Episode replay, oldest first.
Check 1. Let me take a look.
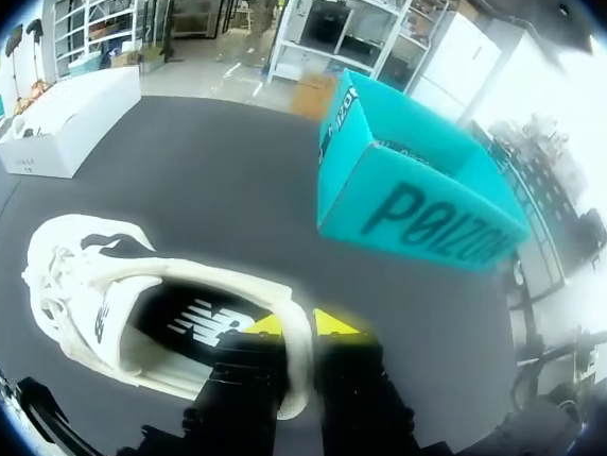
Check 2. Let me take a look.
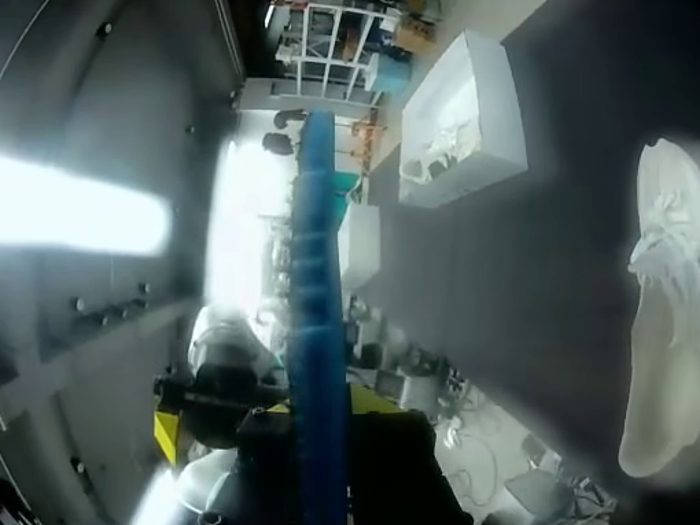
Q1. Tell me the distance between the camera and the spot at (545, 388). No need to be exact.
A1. 310 mm.

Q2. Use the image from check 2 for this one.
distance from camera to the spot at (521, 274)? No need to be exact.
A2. Somewhere near 405 mm.

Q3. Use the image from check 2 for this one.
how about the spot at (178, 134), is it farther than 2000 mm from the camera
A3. yep

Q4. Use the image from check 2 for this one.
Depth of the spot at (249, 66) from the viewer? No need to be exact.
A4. I'd say 4315 mm.

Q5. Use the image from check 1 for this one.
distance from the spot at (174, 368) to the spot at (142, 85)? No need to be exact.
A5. roughly 3089 mm

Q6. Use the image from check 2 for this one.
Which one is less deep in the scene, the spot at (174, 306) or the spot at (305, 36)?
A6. Looks like the spot at (305, 36).

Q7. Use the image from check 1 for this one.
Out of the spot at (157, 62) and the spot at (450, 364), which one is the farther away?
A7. The spot at (157, 62).

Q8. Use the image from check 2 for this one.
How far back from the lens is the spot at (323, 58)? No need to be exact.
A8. 3416 mm.

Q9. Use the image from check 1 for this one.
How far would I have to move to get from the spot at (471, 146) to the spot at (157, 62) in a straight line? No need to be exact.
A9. 3629 mm

